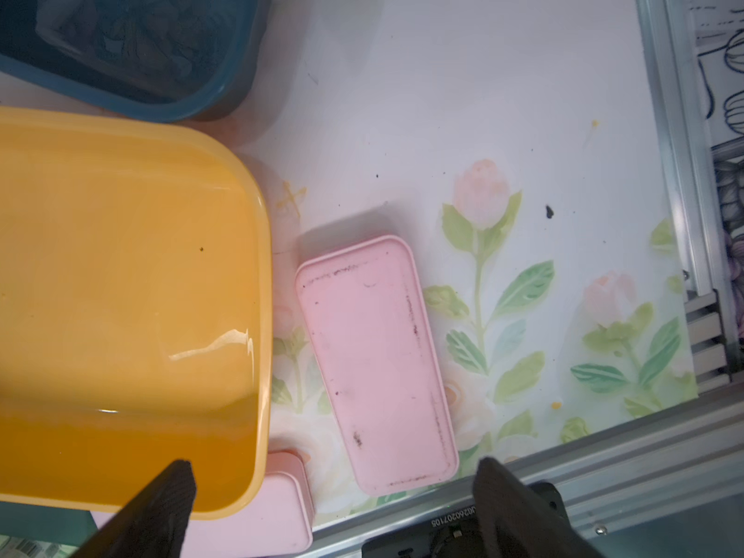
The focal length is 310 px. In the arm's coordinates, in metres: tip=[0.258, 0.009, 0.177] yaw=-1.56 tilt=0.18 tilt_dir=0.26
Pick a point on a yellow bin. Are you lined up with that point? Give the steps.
Yellow bin: at (84, 256)
Spot straight below the gripper: (343, 309)
Gap right in the image ≈ -0.209 m
Gap up in the image ≈ 0.028 m
Image right, in the arm's axes = (cos(yaw), sin(yaw)) = (cos(-1.56), sin(-1.56)) = (0.011, -1.000)
Image up, in the arm's axes = (-sin(yaw), cos(yaw)) = (1.000, 0.011)
Move = gap right × image right + gap up × image up = -0.209 × (0.011, -1.000) + 0.028 × (1.000, 0.011) = (0.026, 0.209) m
Goal = tip + move = (0.258, 0.009) + (0.026, 0.209) = (0.284, 0.218) m
Length of the move = √(0.026² + 0.209²) = 0.211 m
Lined up (within 0.02 m)? 0.211 ≥ 0.02, so no
